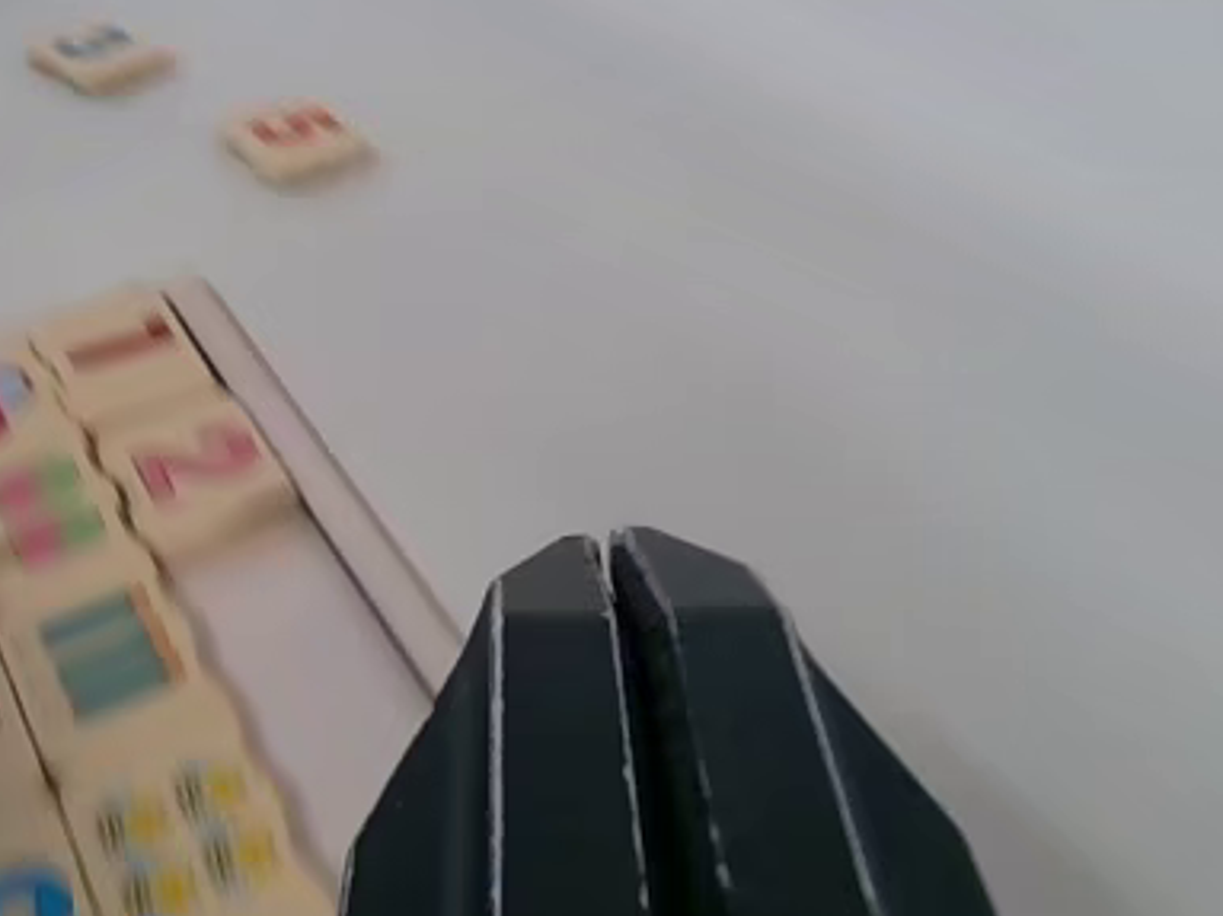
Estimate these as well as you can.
The width of the tile seen at (202, 480) is three centimetres.
The tile seen at (202, 480) has a depth from the camera of twenty-two centimetres.
